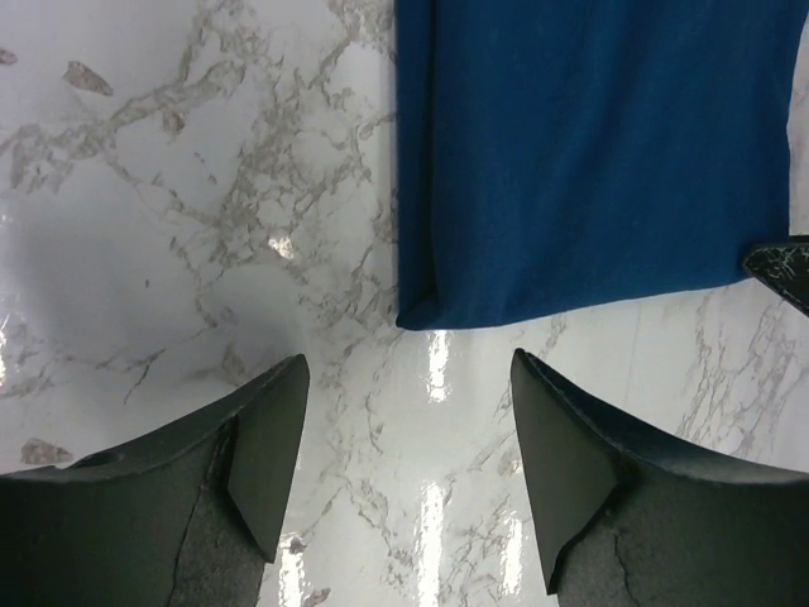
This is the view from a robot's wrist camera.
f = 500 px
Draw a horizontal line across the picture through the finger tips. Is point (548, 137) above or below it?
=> Above.
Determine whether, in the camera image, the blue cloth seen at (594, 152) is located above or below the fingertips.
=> Above.
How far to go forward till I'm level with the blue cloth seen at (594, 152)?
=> 8.5 centimeters.
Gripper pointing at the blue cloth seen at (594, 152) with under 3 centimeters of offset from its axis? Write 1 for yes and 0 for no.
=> 0
